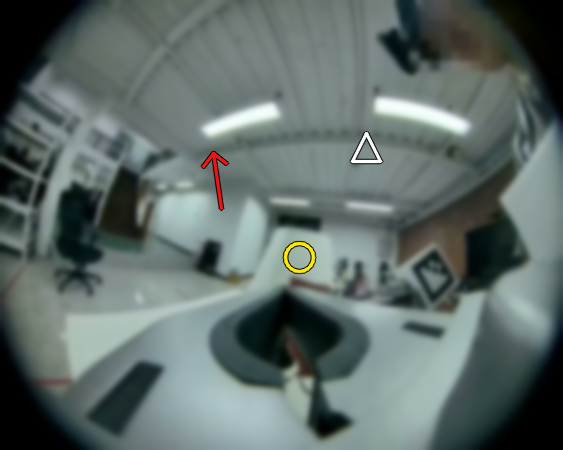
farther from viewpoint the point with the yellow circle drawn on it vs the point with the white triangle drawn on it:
The point with the white triangle drawn on it
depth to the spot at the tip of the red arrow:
2.5 m
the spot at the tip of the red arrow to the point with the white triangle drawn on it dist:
2.9 m
